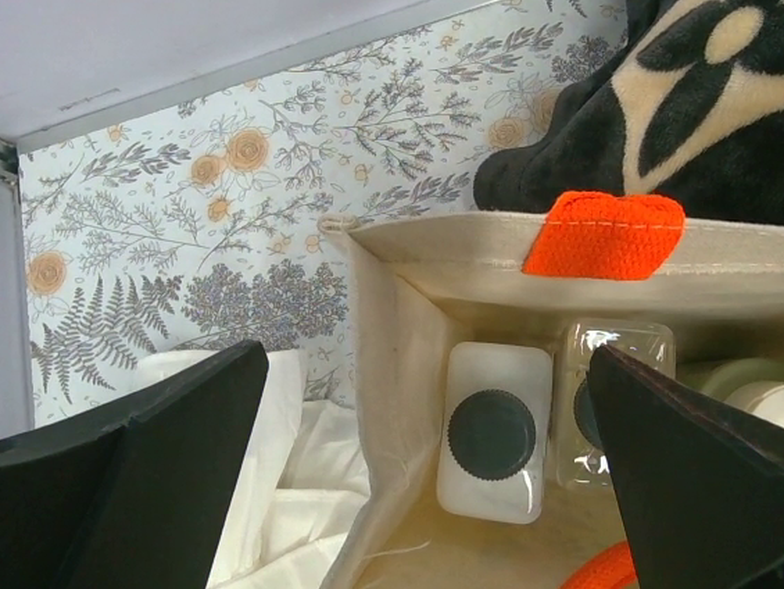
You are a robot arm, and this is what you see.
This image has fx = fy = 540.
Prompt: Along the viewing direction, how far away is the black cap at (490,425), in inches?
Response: About 8.5 inches.

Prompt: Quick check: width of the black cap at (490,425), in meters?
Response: My estimate is 0.034 meters.

